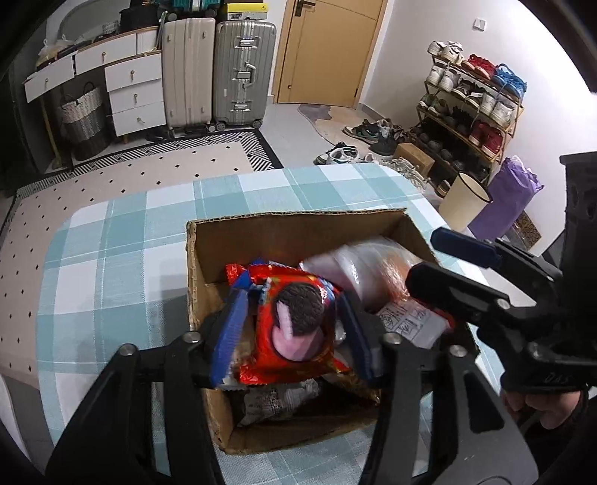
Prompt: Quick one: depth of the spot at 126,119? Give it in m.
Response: 0.973 meters

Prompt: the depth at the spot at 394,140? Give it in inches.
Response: 57.4 inches

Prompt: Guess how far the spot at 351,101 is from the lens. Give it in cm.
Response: 195.2 centimeters

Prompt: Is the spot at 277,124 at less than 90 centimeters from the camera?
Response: no

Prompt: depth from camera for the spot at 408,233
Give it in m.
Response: 0.206 meters

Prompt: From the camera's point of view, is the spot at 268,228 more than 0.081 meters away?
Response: yes

